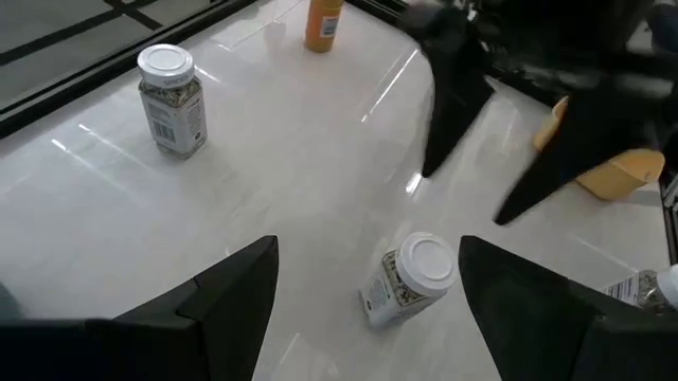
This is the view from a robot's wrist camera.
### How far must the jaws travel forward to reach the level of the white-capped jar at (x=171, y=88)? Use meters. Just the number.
0.214

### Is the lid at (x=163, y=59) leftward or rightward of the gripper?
left

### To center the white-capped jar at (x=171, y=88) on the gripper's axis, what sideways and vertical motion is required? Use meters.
left 0.159 / up 0.040

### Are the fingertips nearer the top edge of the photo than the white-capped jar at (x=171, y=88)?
no

